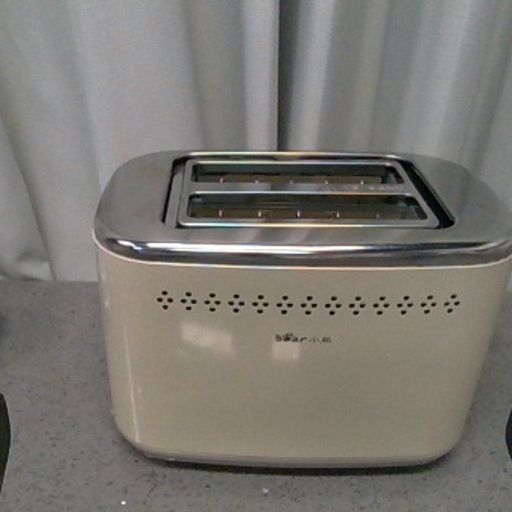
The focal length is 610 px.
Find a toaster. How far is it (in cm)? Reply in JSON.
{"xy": [303, 301], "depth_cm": 33.5}
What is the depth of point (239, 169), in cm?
43.2
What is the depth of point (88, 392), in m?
0.487
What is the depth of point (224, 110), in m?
0.564
